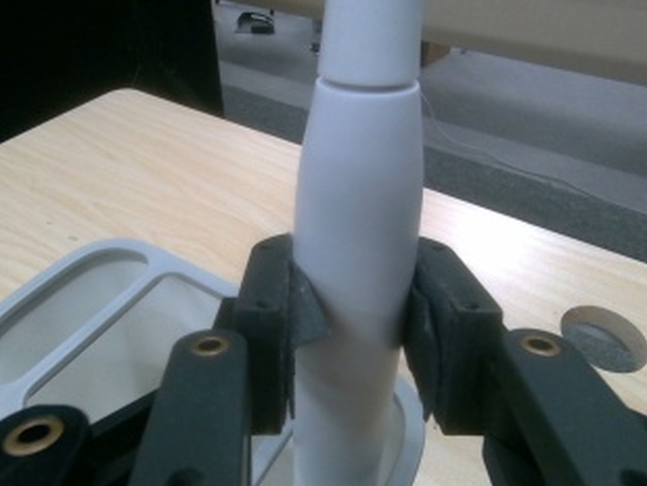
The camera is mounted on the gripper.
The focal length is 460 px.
what is distance of the holder at pixel (51, 325) to the camera
16.6 centimetres
Depth of the white electric toothbrush handle at pixel (357, 250) from the viewer?
8.3 centimetres
The spot at pixel (153, 235) is how far from the camera?
35.0 centimetres
The spot at pixel (51, 53): less than 210 centimetres from camera?
Yes
